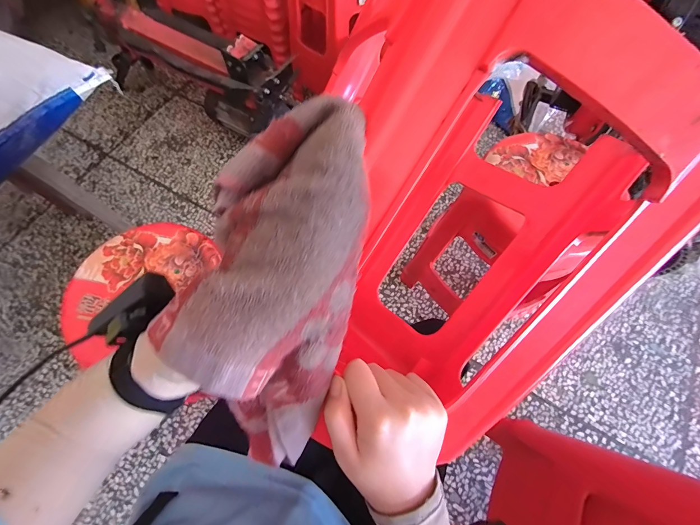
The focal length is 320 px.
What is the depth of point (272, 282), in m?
0.193
